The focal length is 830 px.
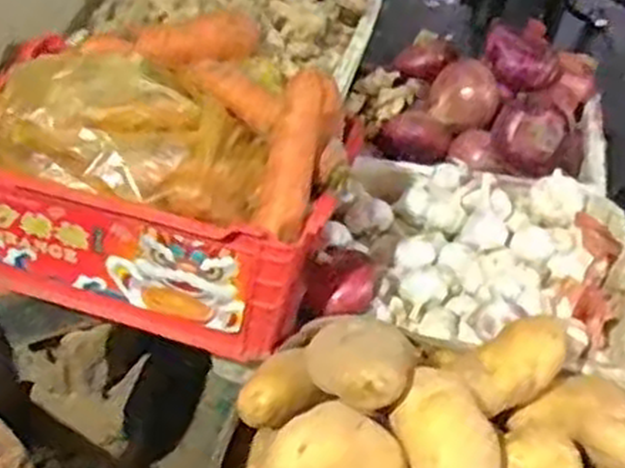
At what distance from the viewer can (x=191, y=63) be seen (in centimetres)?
82.4

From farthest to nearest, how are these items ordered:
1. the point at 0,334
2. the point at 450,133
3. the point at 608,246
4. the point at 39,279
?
the point at 450,133 → the point at 608,246 → the point at 0,334 → the point at 39,279

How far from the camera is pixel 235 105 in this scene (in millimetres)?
774

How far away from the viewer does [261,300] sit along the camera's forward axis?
2.398 ft

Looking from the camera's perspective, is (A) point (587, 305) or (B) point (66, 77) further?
(A) point (587, 305)

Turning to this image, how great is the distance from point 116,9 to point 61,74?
10.97 inches

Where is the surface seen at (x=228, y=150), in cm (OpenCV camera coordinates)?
(-7.7, -7.6, 75.3)

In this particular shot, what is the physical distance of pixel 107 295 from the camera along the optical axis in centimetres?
76.6

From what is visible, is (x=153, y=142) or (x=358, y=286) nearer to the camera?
(x=153, y=142)

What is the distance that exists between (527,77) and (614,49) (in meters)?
1.29

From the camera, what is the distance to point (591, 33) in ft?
7.64

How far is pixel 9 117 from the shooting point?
70.6 centimetres

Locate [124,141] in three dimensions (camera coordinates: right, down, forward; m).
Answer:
(-0.160, -0.079, 0.699)

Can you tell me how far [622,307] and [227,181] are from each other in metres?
0.45

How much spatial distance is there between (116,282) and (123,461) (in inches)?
12.99

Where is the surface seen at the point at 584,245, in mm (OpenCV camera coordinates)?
(308, 14, 964)

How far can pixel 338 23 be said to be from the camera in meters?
1.11

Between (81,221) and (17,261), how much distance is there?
91mm

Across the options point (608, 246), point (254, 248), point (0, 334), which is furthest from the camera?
point (608, 246)

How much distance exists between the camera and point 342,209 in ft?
3.34

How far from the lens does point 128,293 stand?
0.76 meters

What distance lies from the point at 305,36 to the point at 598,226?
1.349 ft

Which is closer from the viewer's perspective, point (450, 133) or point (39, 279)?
point (39, 279)
